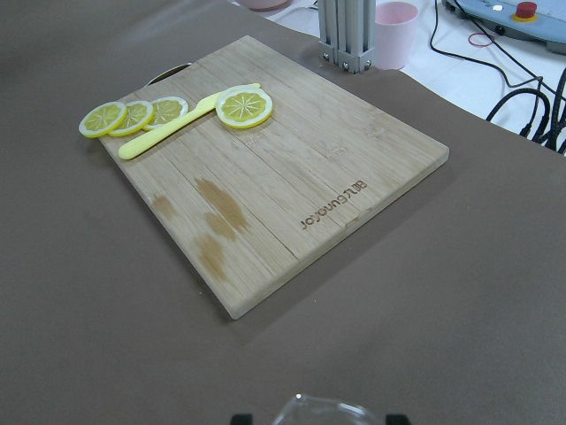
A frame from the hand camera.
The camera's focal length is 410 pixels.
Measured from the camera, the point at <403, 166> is 14.1 inches away.
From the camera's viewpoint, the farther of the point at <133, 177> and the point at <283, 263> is the point at <133, 177>.
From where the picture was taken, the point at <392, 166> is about 14.2 inches away.
